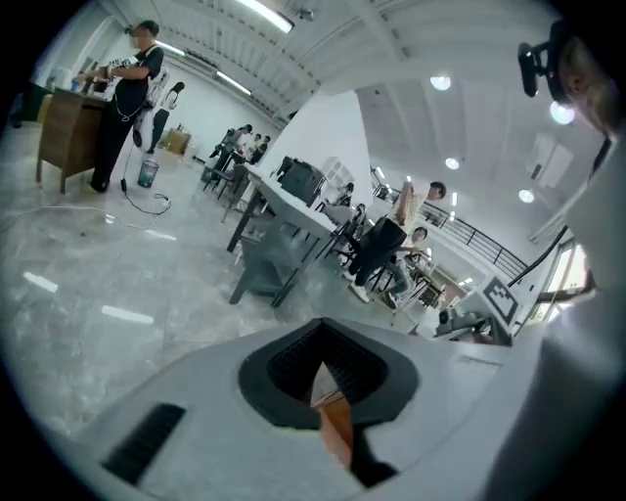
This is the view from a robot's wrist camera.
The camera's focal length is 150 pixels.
How much distance separates the camera from the spot at (308, 126)? A rough figure will do. -> Approximately 2390 mm.
How much distance separates the camera from the spot at (218, 172)? A rough figure will do. -> Approximately 2080 mm.
How much distance separates the camera from the spot at (275, 160)? A rough figure will do. -> Approximately 2285 mm.
